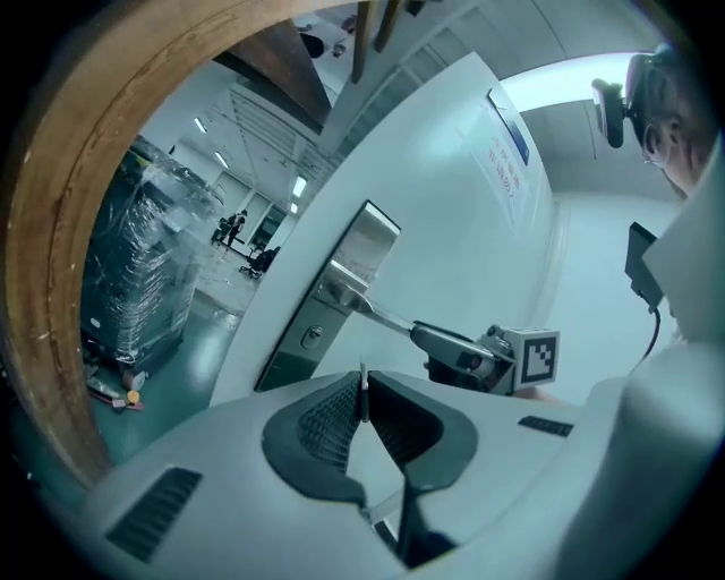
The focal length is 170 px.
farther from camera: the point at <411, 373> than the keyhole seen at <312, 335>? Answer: Yep
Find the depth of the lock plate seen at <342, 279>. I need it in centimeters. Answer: 23.3 centimeters, roughly.
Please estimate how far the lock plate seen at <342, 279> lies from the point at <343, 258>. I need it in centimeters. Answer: Looks like 2.8 centimeters.
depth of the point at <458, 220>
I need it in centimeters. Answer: 30.6 centimeters.
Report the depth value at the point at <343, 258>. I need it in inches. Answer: About 9.0 inches.
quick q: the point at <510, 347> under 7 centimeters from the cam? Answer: Nope
